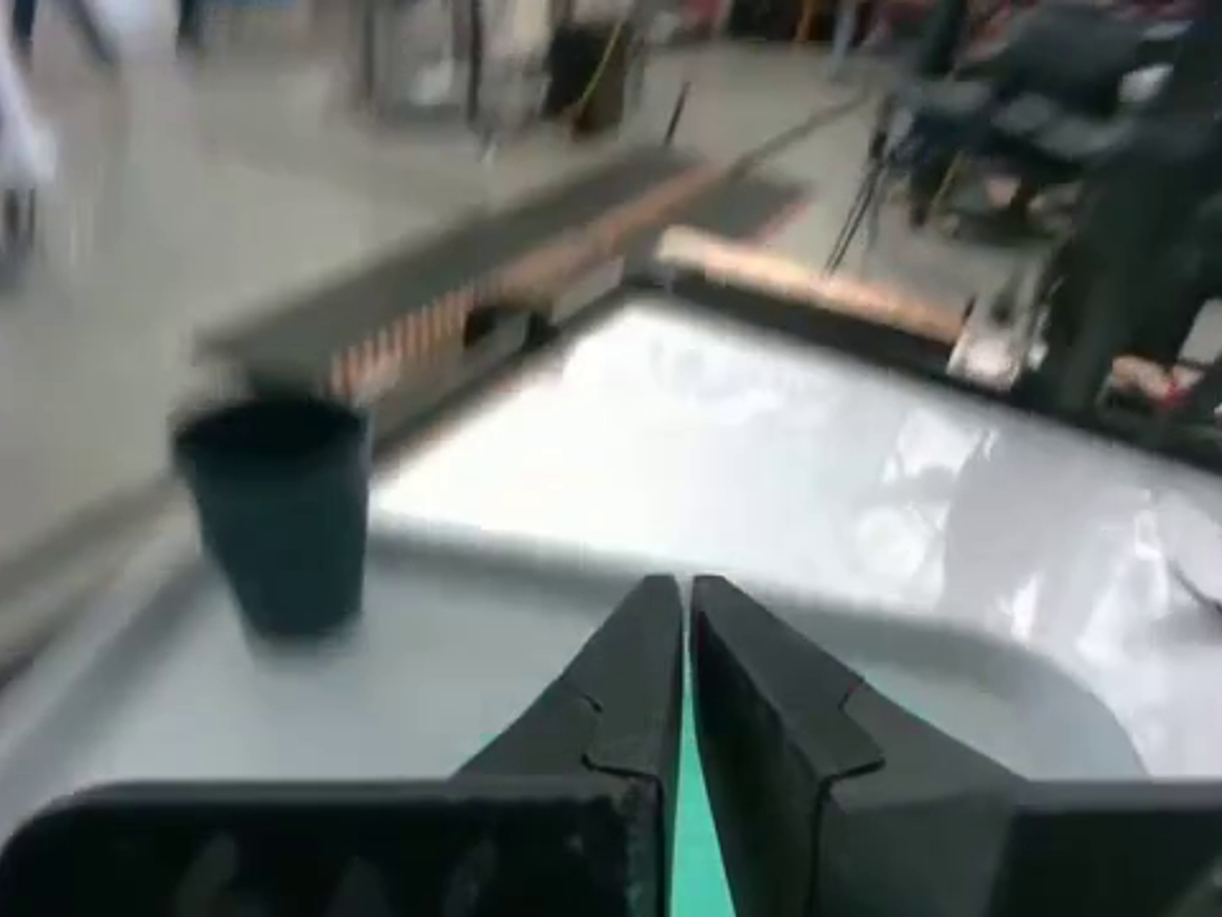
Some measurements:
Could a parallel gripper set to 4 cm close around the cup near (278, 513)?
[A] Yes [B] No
[B]
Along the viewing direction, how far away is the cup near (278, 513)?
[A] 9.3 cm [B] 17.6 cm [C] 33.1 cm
[C]
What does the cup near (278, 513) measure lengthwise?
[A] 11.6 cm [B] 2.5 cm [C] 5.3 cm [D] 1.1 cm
[A]
